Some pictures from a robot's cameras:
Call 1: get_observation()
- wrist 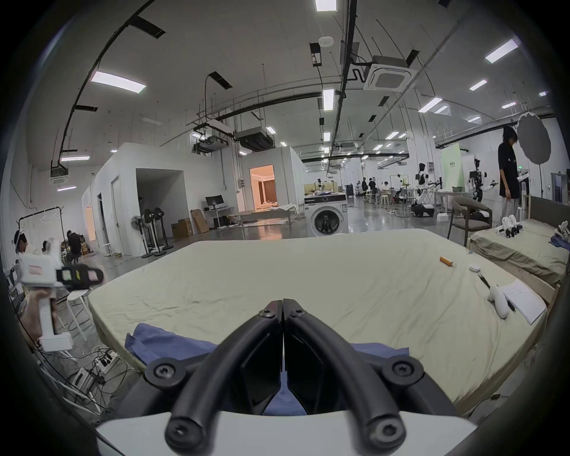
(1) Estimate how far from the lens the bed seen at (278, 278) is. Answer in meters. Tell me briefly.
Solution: 0.68 m, roughly.
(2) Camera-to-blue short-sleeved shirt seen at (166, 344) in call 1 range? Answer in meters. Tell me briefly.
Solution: Approximately 0.29 m.
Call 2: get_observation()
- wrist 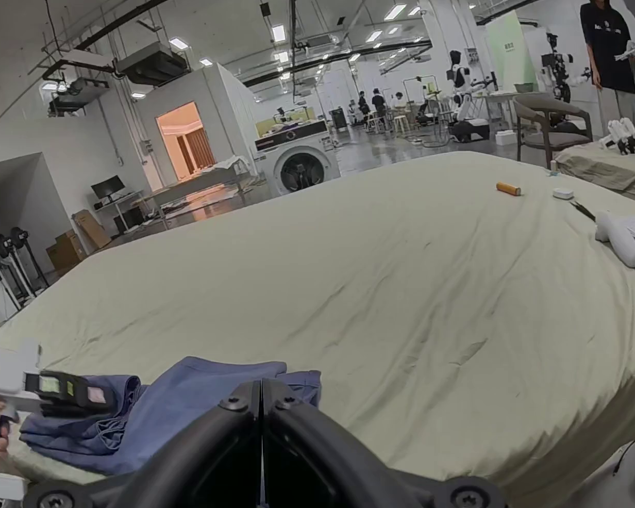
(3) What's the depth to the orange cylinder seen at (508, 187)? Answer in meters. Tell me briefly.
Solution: Estimated at 0.63 m.
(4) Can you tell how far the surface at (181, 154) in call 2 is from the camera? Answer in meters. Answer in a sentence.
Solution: Its depth is about 6.72 m.
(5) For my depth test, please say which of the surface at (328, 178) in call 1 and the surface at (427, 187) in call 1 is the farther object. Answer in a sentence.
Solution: I'd go with the surface at (328, 178) in call 1.
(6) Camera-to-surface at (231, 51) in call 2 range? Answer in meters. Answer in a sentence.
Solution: The surface at (231, 51) in call 2 sits about 7.17 m away.
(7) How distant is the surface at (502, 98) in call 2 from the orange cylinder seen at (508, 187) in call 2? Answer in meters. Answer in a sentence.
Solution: I get 4.98 m.
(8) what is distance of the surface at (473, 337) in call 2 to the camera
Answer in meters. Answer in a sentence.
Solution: It's roughly 0.30 m from the lens.
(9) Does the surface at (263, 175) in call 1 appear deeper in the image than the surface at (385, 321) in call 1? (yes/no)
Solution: yes
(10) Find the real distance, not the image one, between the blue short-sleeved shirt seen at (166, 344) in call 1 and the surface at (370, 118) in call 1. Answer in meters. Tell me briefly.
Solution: 10.98 m
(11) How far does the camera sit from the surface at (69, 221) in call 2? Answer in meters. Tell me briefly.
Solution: Estimated at 4.22 m.
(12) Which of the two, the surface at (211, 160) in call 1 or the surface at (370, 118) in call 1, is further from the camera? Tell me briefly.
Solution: the surface at (370, 118) in call 1
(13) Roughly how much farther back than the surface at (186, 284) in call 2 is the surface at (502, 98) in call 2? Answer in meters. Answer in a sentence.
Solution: It's 3.34 m deeper.
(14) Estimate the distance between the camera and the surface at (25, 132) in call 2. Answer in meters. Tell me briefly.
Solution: Estimated at 3.16 m.
